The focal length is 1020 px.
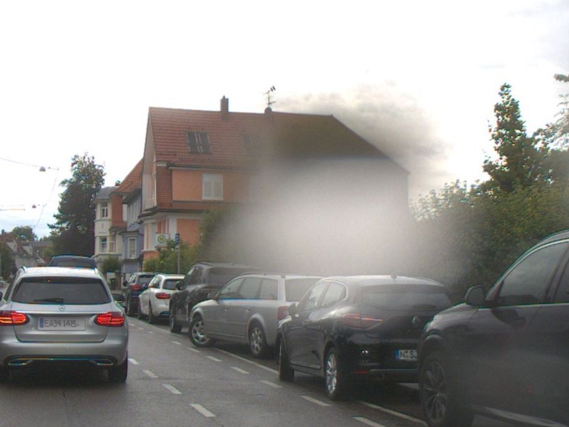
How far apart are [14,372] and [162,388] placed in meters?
1.98

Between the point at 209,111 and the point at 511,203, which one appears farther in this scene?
the point at 209,111

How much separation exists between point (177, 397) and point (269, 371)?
3.44 metres

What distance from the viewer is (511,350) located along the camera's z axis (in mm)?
8286

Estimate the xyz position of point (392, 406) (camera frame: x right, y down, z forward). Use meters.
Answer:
(1.13, 1.94, 10.73)

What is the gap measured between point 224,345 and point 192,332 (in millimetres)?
3593

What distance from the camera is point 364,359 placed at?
1161 cm

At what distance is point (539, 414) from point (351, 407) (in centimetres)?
294

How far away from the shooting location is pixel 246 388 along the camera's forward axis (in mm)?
12148

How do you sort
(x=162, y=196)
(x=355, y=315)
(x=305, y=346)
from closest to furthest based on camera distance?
(x=355, y=315) → (x=305, y=346) → (x=162, y=196)

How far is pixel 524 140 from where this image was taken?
1904 cm

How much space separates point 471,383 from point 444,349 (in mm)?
585

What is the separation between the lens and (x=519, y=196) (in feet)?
54.7

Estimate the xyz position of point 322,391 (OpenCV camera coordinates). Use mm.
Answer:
(446, 1992, 11902)

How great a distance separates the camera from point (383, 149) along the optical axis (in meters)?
75.7

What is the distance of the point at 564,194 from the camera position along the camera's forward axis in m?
15.8

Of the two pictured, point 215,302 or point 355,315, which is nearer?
point 355,315

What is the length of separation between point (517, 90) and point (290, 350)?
7.78 meters

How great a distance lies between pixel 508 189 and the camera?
1718 cm

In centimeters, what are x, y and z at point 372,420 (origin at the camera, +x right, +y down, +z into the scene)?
(82, 185, 954)

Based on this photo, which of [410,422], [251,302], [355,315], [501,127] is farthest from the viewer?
[501,127]

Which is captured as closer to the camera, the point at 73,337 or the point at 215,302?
the point at 73,337

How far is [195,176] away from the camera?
7055 centimetres
